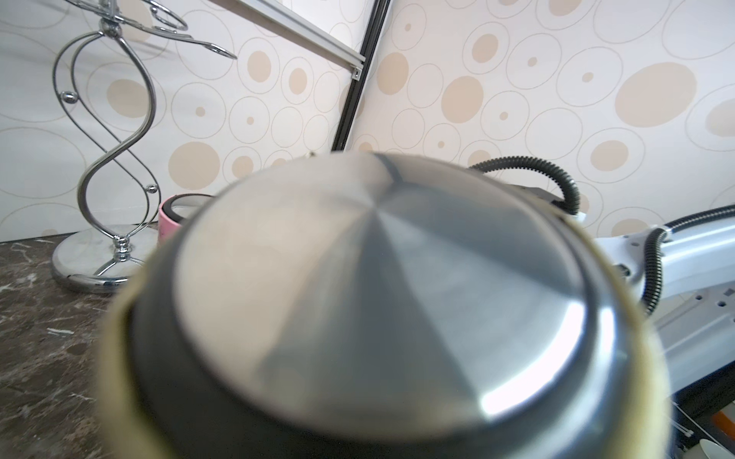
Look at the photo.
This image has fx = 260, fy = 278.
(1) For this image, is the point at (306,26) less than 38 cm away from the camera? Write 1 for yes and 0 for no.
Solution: 0
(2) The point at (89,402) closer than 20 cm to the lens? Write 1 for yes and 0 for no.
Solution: 0
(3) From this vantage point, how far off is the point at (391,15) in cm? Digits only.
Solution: 72.0
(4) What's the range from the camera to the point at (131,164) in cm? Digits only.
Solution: 47.3
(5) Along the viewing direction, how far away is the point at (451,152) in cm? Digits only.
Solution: 69.8
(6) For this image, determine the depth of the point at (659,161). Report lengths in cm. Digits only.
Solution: 48.7
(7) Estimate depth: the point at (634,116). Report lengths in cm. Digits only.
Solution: 49.4
